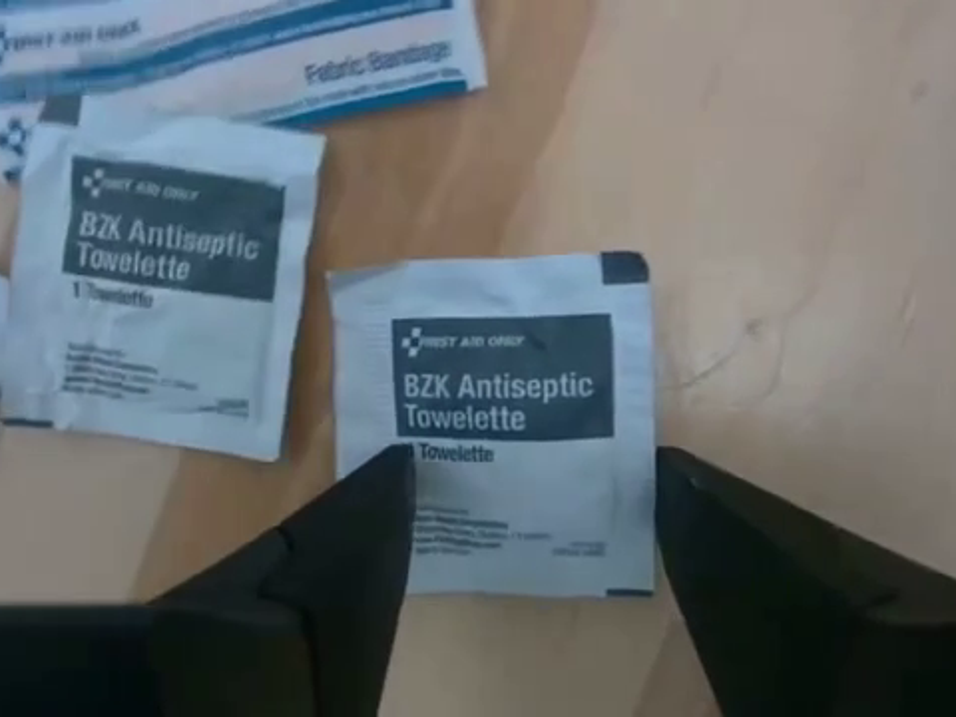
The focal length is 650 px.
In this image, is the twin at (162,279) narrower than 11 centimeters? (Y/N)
Y

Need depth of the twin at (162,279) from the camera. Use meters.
roughly 0.100 meters

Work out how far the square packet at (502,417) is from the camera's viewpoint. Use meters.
roughly 0.100 meters

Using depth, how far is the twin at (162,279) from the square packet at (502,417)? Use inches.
roughly 2.2 inches

